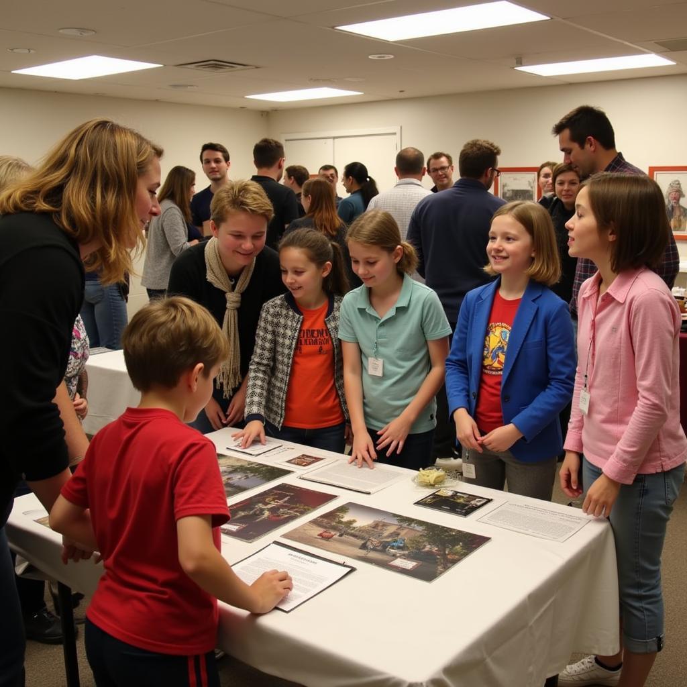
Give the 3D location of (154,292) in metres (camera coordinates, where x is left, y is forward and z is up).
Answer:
(1.36, 5.12, 0.37)

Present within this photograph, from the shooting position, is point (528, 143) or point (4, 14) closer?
point (4, 14)

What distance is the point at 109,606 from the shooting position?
4.13 ft

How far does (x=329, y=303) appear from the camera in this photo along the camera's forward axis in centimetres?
240

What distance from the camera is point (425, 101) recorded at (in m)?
8.53

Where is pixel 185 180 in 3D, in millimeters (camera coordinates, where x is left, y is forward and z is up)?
(1111, 4988, 1144)

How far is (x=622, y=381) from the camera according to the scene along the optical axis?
1689mm

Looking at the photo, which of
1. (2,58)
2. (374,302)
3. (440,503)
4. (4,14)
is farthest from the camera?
(2,58)

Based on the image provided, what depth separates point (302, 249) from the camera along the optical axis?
2.27m

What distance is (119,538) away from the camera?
1.27m

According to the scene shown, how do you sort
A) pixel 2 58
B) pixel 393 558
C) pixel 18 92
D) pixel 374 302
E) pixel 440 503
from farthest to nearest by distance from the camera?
1. pixel 18 92
2. pixel 2 58
3. pixel 374 302
4. pixel 440 503
5. pixel 393 558

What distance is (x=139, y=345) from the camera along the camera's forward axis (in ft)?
4.28

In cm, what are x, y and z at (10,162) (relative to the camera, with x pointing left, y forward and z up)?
(95, 203, 52)

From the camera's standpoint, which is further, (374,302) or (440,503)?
(374,302)

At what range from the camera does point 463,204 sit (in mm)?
3764

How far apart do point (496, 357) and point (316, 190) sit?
2.64 metres

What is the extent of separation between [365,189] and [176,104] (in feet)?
14.6

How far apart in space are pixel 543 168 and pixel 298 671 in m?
5.33

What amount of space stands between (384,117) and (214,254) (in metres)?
7.14

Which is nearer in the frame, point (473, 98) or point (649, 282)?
point (649, 282)

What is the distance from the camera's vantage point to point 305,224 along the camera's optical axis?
4.41 metres

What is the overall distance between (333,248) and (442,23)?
2.83 metres

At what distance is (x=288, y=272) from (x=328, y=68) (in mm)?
4523
